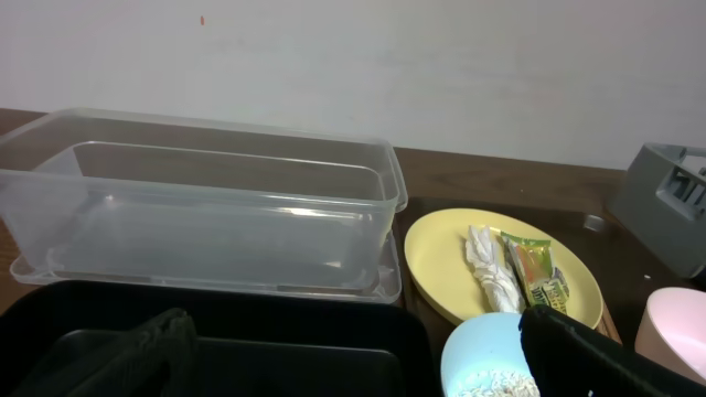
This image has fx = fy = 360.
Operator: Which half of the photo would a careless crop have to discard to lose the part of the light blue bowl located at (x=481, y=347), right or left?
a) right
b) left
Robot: a
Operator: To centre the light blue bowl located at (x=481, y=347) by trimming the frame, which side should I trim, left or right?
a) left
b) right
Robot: a
